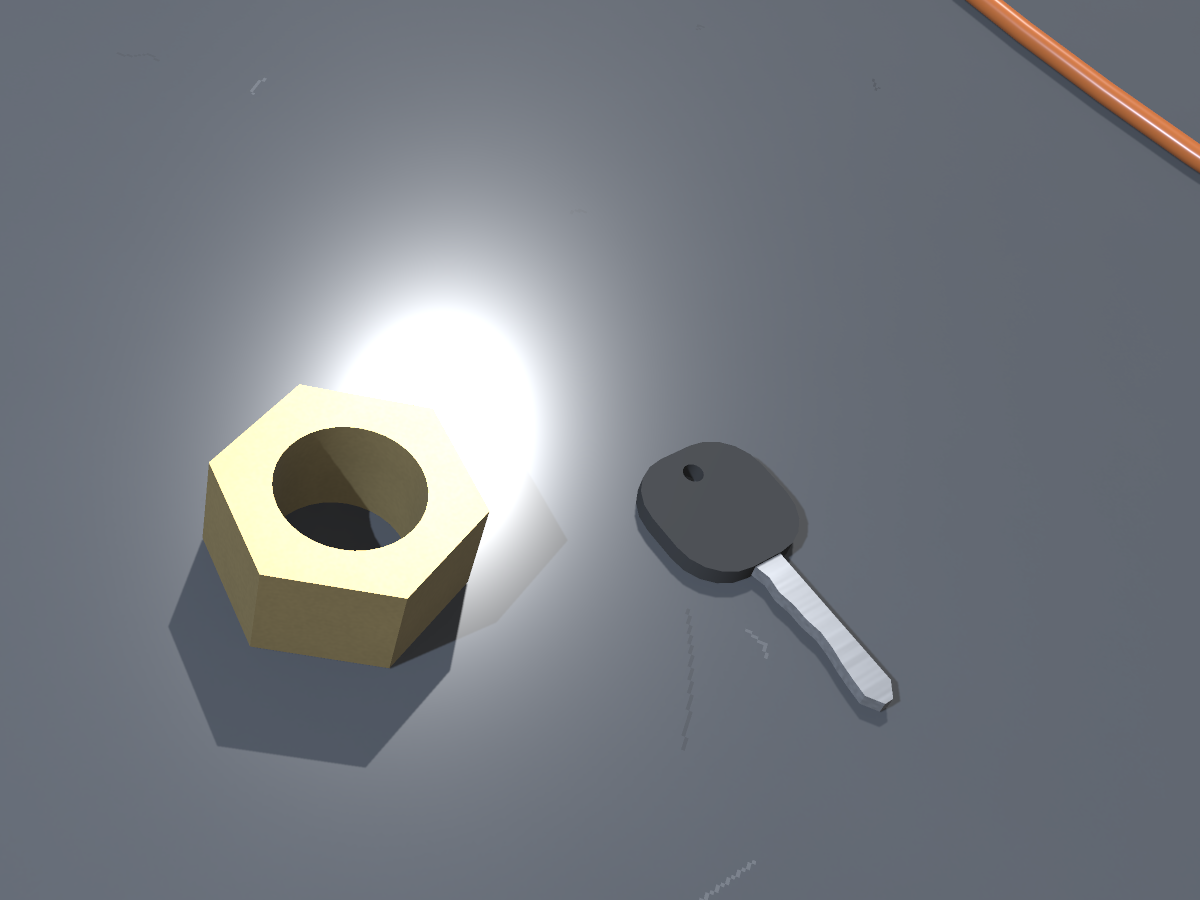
The additional distance from the camera to point x=234, y=54, beyond point x=40, y=550, is 3.4 inches.
The image puts the nut seen at x=354, y=469 at a depth of 10.7 inches.
From the camera's viewpoint, the closer of the key seen at x=746, y=542 and point x=479, y=841 is point x=479, y=841.
In the depth comparison of point x=777, y=600 and point x=490, y=163, the closer one is point x=777, y=600.
The distance separating the nut seen at x=354, y=469 and point x=234, y=54 is roughly 4.8 inches.
The camera is separated from point x=410, y=330 by 12.1 inches.
